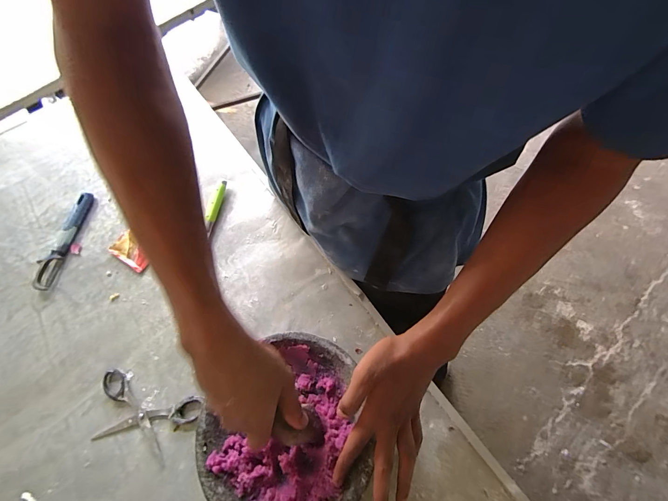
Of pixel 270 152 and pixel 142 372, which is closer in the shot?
pixel 270 152

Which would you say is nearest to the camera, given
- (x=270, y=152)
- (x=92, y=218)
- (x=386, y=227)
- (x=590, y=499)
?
(x=386, y=227)

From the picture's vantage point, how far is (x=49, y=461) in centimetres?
39.6

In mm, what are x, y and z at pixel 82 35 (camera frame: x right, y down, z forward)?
(-157, -134, 194)

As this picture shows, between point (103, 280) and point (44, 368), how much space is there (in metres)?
0.142

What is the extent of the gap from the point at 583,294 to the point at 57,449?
4.807 feet

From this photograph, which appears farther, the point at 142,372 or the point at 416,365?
the point at 142,372

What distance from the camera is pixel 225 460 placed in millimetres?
342

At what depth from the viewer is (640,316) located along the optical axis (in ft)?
3.545

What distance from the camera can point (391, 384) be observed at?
312mm

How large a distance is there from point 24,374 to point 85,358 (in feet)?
0.278

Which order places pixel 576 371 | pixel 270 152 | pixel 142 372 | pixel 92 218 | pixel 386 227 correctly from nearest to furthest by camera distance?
pixel 386 227
pixel 270 152
pixel 142 372
pixel 92 218
pixel 576 371

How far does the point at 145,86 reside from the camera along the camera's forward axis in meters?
0.216

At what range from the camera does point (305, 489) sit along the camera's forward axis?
0.327 metres

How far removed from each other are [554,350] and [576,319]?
0.149 metres

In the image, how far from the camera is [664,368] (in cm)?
101.0

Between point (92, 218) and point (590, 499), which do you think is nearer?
point (92, 218)

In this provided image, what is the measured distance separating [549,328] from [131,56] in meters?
1.330

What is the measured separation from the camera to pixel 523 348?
1062mm

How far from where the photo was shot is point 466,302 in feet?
1.009

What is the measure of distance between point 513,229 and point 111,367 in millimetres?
542

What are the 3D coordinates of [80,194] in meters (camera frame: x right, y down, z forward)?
(-0.478, -0.106, 0.588)

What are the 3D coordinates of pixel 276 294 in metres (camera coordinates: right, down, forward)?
(-0.088, 0.067, 0.475)
